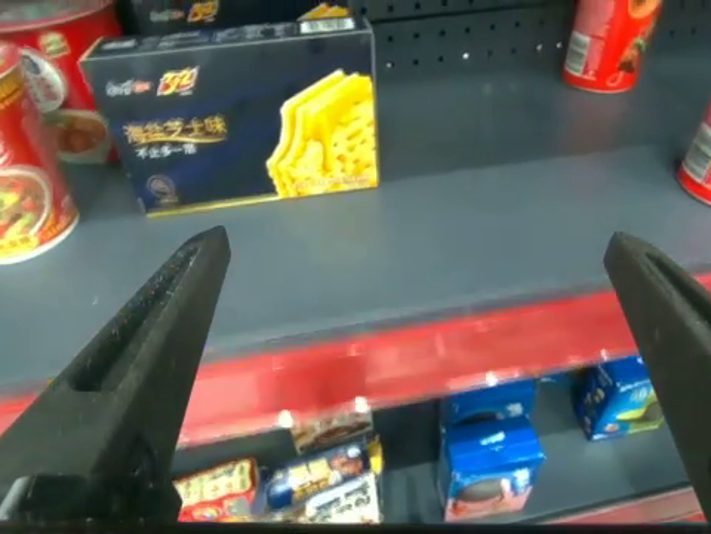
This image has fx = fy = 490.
What depth does the camera see the point at 696,60 at?
486 millimetres.

Given 460 millimetres, is the point at 134,236 nearer the camera than that? Reply YES or NO.
YES.

Quick one: depth of the point at 634,98?
425 millimetres.

Which one is farther, camera-wise: the point at 648,429 or the point at 172,30?
The point at 648,429.

Give me the direct distance from the point at 648,429 to the point at 347,365.
565 millimetres.

